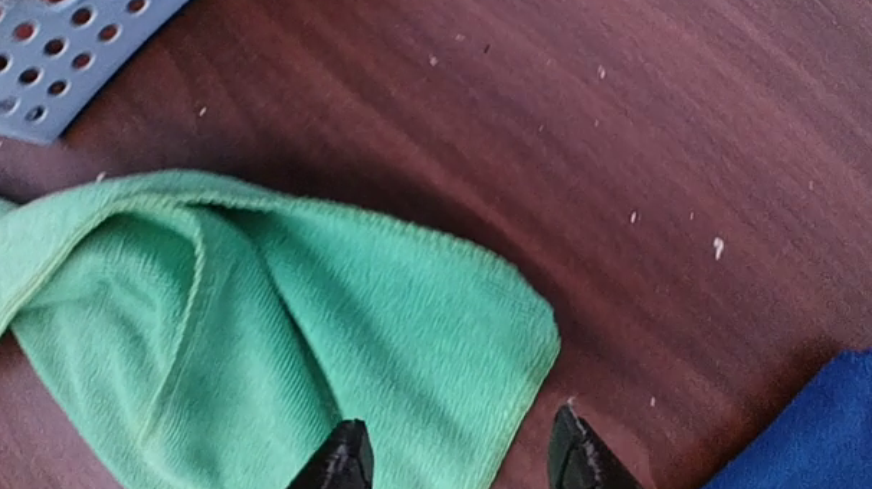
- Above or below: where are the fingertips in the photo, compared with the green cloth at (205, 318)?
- Below
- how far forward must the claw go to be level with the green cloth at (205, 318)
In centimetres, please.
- 3.6cm
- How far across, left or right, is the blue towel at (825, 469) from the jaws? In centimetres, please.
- Right: 11.2cm
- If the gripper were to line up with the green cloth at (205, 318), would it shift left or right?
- Left
